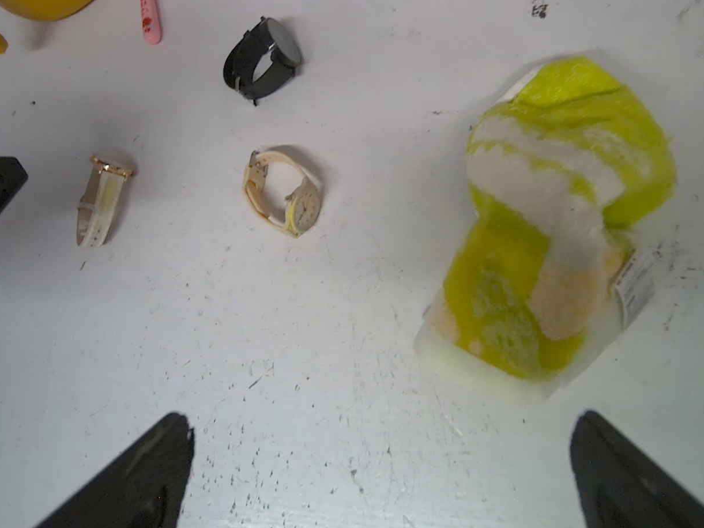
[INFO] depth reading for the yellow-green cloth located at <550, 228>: 14 cm.
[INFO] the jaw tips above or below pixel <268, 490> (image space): Above.
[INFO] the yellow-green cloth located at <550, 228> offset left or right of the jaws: Right 6 cm.
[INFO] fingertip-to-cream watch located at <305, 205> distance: 20 cm.
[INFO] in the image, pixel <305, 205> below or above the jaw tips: Above.
